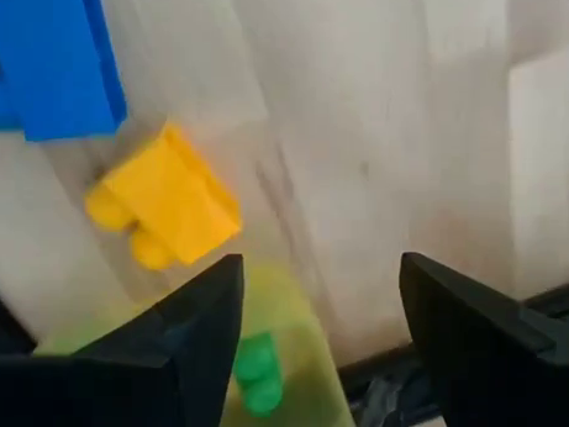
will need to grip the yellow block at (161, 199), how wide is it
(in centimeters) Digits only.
5.5

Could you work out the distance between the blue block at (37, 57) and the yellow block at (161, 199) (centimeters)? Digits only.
7.7

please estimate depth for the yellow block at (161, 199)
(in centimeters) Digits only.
19.5

